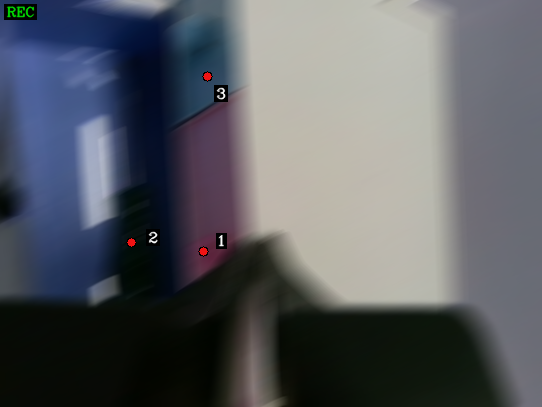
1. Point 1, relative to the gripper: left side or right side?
left
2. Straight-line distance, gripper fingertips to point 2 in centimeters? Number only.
13.5
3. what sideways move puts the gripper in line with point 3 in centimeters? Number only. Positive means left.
+2.4
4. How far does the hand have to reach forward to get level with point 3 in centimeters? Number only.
6.3
